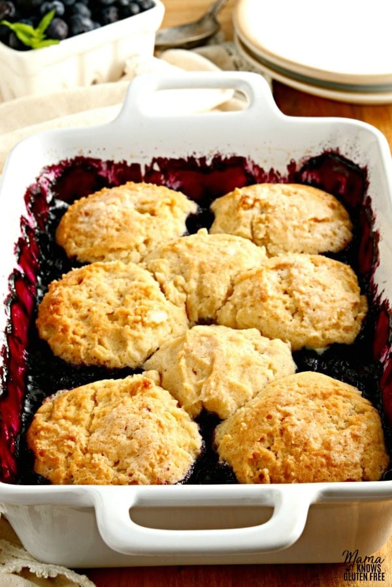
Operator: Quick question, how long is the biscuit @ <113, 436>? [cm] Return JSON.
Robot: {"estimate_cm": 8.8}
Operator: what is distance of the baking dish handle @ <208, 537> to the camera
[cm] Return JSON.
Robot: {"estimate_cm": 46.2}
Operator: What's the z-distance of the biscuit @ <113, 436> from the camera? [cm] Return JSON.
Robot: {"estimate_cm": 54.1}
